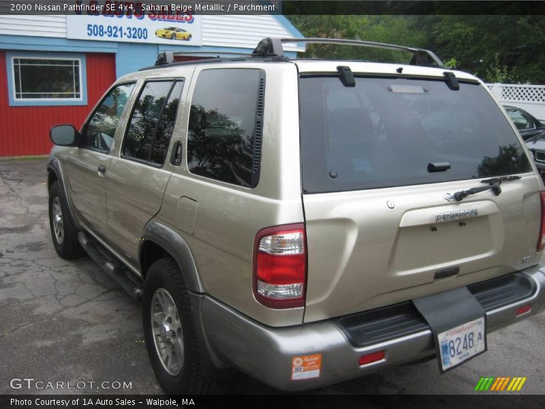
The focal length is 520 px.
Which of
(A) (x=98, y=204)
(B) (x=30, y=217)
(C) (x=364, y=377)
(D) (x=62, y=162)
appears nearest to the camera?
(C) (x=364, y=377)

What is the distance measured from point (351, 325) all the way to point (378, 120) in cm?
101

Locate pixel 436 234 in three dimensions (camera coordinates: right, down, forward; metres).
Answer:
(0.80, 0.15, 2.54)

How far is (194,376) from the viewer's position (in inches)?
109

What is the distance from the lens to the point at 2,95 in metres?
11.8

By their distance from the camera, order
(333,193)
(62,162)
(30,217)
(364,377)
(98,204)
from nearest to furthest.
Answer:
(333,193) → (364,377) → (98,204) → (62,162) → (30,217)

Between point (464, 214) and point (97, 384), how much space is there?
2367 mm

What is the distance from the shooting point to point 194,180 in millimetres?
2758

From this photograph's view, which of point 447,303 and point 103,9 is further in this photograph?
point 103,9

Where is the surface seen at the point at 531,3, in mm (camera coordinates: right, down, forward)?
(12326, -9597, 24922)

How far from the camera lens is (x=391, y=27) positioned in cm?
3444

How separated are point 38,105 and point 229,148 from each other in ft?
37.0

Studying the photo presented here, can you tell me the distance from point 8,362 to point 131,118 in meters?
1.83

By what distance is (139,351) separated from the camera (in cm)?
361

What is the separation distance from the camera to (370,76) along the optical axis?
2.66 meters

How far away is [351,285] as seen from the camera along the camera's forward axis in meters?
2.34

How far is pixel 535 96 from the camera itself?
18.3m

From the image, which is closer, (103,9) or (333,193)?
(333,193)

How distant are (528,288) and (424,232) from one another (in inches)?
37.0

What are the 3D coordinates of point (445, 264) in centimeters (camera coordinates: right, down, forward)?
(87, 30, 262)

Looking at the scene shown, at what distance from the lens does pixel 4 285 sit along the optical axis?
187 inches

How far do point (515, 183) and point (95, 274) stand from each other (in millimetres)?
3828

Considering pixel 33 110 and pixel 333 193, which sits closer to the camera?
pixel 333 193
